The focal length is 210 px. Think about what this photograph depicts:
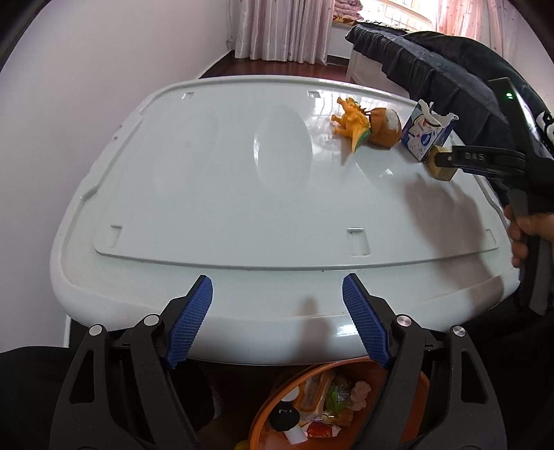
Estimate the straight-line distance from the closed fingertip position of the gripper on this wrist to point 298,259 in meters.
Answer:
0.036

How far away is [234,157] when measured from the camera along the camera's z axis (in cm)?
22.1

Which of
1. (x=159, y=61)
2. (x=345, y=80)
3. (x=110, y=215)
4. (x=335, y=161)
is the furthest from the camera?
(x=345, y=80)

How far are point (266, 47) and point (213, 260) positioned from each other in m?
1.933

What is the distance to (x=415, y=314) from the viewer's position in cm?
13.5

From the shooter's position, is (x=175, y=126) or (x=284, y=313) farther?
(x=175, y=126)

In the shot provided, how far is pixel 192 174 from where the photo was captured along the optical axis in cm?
20.5

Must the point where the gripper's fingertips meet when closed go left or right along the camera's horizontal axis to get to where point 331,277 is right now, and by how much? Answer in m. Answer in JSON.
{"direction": "right", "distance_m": 0.041}

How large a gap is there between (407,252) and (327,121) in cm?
20.8

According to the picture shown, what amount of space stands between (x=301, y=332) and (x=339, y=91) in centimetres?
41.1

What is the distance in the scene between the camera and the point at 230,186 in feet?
0.651

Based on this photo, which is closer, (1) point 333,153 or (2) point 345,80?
(1) point 333,153

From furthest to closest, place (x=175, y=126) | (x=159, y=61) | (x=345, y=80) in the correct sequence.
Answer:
(x=345, y=80), (x=159, y=61), (x=175, y=126)

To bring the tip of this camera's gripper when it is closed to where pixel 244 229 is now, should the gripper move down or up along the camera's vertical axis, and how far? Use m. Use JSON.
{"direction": "up", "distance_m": 0.032}

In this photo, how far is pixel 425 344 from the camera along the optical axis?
0.184ft

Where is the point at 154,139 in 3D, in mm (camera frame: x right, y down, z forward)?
(-169, -118, 240)

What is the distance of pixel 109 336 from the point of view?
6.1 centimetres

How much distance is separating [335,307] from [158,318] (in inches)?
4.60

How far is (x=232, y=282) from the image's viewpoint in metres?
0.150

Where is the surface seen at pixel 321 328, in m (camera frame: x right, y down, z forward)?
(0.030, 0.070, 0.131)

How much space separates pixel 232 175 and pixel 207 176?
0.026m

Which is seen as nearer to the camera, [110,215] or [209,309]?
[209,309]

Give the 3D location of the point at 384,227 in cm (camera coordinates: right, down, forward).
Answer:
(10.0, 0.1, 18.3)

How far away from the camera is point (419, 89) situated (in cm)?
41.4

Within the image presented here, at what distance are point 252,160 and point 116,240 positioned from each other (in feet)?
0.529

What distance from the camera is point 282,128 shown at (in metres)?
0.256

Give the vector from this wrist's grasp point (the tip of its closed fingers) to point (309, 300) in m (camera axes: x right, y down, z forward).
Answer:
(0.023, 0.019, 0.015)
